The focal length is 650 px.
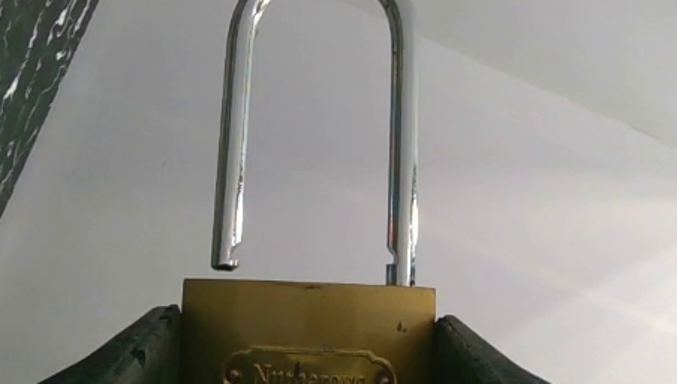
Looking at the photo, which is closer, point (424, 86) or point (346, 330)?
point (346, 330)

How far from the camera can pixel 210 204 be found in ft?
2.748

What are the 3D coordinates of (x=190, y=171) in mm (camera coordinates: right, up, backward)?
(-192, 25, -843)

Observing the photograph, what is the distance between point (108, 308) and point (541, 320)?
1.814ft

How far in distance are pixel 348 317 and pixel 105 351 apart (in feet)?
0.163

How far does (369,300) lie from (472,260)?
2.399 feet

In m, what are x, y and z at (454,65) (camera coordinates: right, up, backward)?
(0.158, 0.171, -0.907)

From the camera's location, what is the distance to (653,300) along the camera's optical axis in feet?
2.801

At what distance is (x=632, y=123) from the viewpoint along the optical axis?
0.908 metres

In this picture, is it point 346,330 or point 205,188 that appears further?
point 205,188

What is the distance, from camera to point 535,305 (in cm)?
83.6

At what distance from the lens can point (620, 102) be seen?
34.49 inches

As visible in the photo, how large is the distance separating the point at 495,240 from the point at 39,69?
593mm

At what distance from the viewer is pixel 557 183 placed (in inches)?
34.71

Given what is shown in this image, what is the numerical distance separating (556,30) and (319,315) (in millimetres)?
746

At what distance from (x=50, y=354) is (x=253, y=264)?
0.277m

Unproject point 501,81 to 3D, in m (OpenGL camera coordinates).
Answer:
(0.221, 0.149, -0.909)

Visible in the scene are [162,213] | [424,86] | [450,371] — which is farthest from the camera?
[424,86]

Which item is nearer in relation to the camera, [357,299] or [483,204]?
[357,299]

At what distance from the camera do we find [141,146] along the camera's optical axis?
841 mm

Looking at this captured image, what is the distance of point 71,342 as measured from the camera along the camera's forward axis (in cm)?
78.4

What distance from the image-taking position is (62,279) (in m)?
0.797

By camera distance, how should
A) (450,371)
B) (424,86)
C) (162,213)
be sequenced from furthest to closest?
(424,86) > (162,213) > (450,371)
